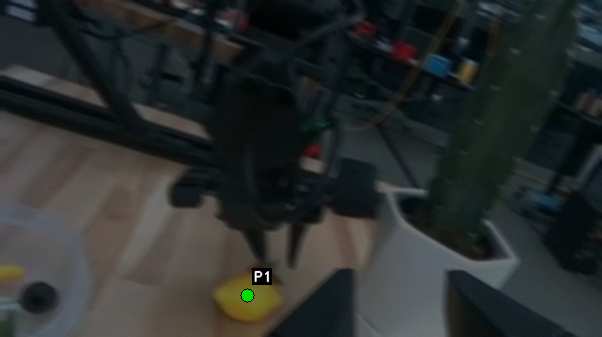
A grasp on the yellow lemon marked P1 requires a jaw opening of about 4.7 cm.
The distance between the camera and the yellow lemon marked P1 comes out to 43.2 cm.
